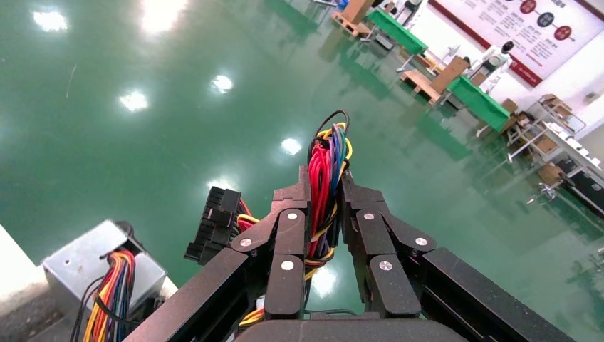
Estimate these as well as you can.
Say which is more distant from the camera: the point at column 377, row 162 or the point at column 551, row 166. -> the point at column 551, row 166
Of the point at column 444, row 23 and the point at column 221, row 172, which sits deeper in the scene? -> the point at column 444, row 23
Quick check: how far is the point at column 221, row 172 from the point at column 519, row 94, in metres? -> about 6.33 m
